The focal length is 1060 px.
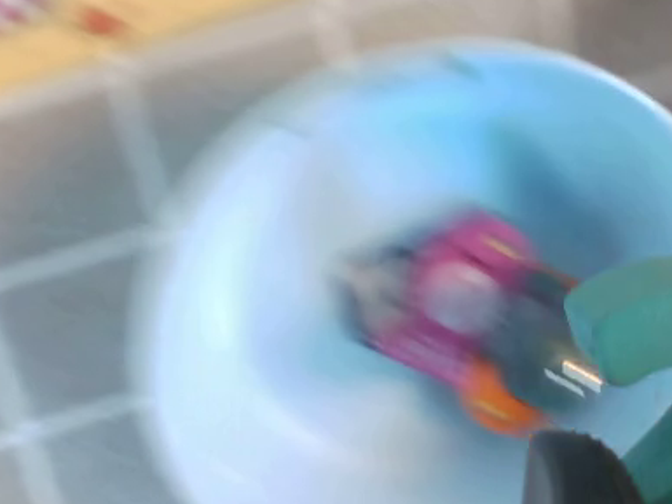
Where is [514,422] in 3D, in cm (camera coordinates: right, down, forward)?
(4.2, 4.0, 24.8)

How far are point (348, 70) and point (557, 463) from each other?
0.154 metres

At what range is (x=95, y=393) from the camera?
0.848ft

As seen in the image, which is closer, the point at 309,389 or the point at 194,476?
the point at 194,476

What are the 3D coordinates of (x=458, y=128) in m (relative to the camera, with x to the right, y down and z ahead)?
(0.028, -0.028, 0.245)

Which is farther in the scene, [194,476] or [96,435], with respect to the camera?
[96,435]

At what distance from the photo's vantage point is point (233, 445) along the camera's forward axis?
0.240 metres

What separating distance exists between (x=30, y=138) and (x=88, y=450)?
0.254 feet

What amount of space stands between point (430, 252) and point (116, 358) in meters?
0.081

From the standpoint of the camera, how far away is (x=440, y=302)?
240 mm

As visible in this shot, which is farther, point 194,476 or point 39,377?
point 39,377

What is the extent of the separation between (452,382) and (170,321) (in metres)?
0.069

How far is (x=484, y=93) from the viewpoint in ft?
0.763

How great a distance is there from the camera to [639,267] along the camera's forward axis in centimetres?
12.1

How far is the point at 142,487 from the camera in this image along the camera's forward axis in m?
0.263

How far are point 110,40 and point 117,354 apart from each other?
7.4 centimetres

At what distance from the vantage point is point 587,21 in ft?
0.797

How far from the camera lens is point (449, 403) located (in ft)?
0.845

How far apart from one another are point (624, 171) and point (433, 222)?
1.77 inches

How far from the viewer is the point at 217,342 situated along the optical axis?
24.6 cm

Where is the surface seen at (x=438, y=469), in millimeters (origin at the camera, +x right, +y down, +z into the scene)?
(25, 53, 255)
